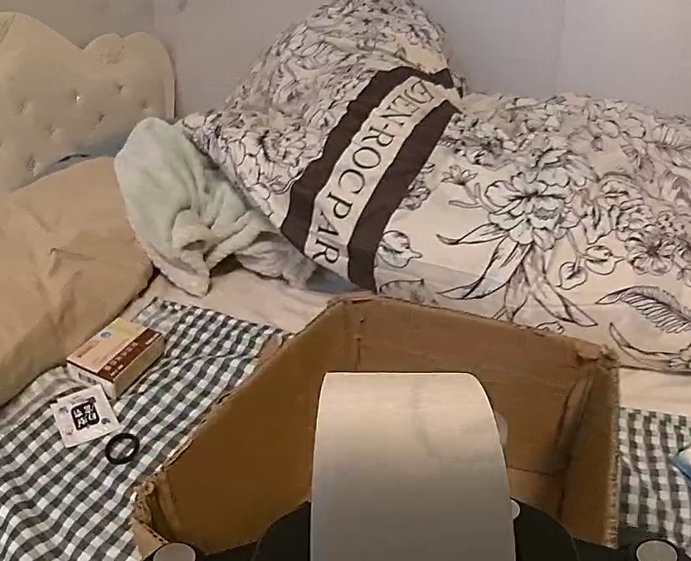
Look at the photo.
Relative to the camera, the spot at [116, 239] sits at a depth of 69 centimeters.
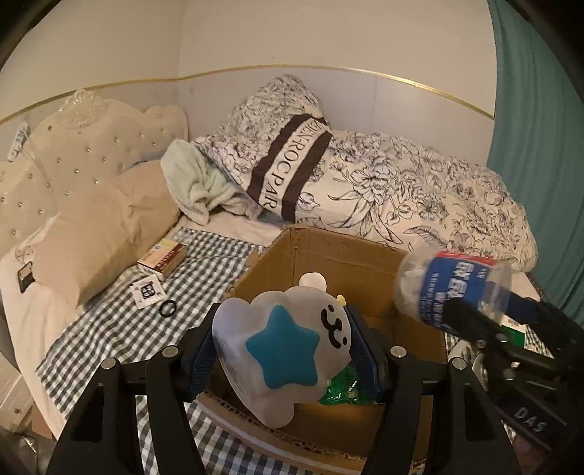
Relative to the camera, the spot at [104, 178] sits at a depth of 88 centimeters.
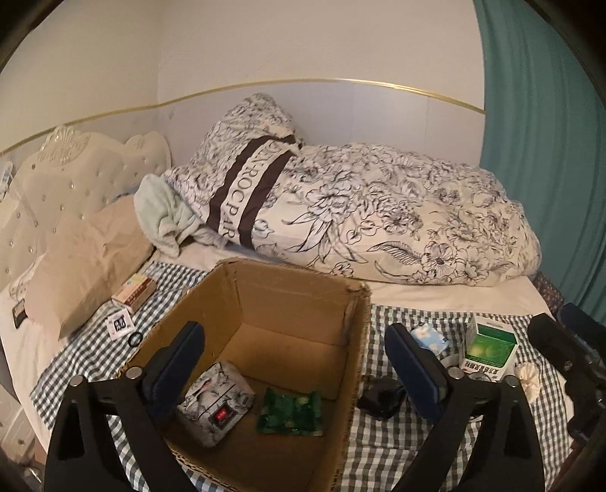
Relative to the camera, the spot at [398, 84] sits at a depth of 83 centimeters.
